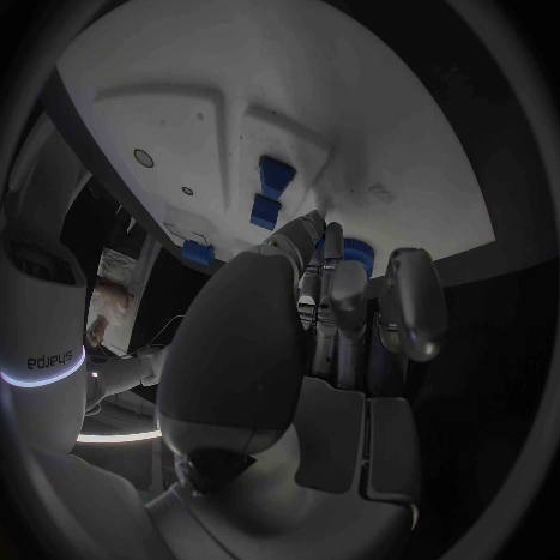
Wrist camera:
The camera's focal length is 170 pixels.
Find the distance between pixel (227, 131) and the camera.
8.2 centimetres
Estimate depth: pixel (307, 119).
6.6 centimetres
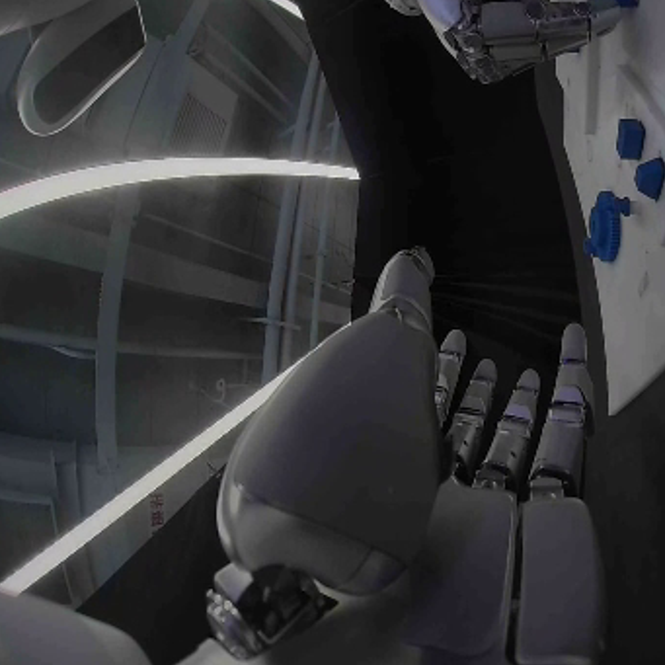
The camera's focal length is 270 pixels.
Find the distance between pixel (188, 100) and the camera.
185.8 centimetres
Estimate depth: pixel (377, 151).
151.6 centimetres
